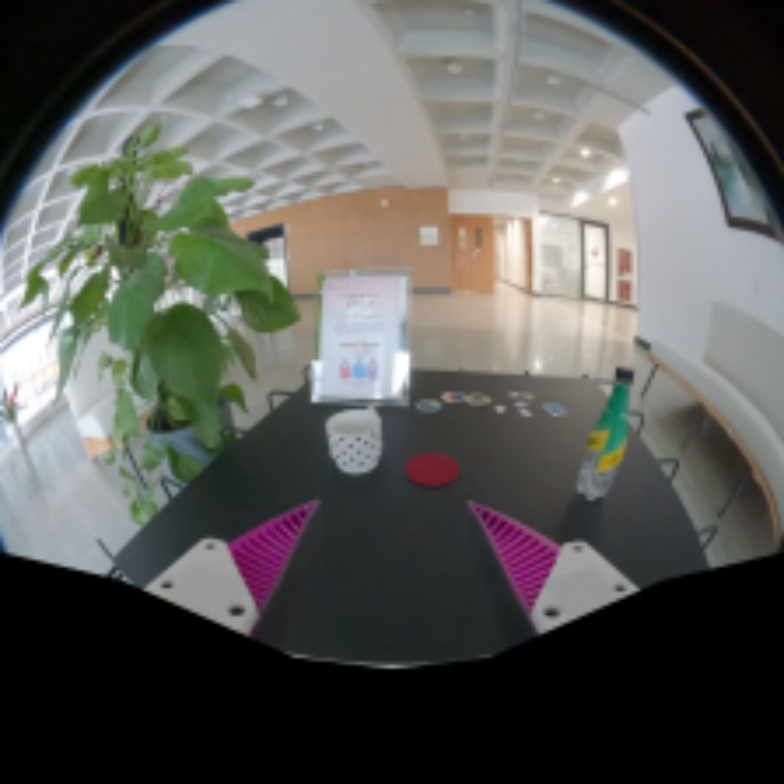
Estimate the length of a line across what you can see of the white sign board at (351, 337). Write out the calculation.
Physical size ≈ 21.7 cm
Edge pixels: (320, 337), (407, 337)
Apparent size = 407 - 320 = 87 px
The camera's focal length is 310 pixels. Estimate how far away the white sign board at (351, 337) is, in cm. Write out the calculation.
Depth = focal length × physical size / apparent size = 310 × 21.7 / 87 = 77.3 cm
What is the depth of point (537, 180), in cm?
488.9
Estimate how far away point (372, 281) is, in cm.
71.2
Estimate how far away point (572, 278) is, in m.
5.88
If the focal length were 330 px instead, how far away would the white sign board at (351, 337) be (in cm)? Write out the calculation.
Depth = focal length × physical size / apparent size = 330 × 21.7 / 87 = 82.3 cm
